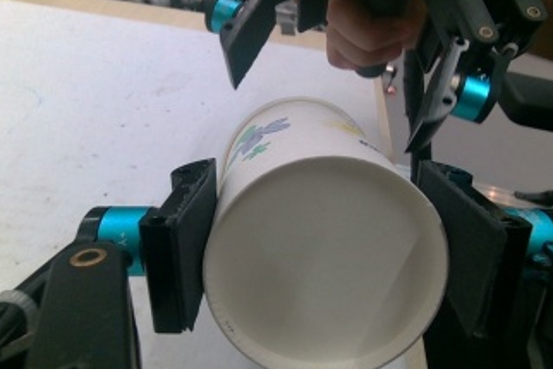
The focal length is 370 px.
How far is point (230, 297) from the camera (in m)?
0.084
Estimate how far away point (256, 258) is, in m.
0.082
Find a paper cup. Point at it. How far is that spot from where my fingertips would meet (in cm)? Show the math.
Where the fingertips would meet: pixel (315, 207), depth ≈ 11.4 cm
Paper cup: pixel (327, 251), depth ≈ 8.2 cm
Ahead = object depth - fingertip depth = 8.2 - 11.4 = -3.2 cm
Right of the fingertips ≈ 0.0 cm
Down from the fingertips ≈ 0.8 cm
Distance = √(ahead² + right² + down²) = √((-3.2)² + 0.0² + 0.8²) = 3.3 cm
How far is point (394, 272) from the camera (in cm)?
8.3
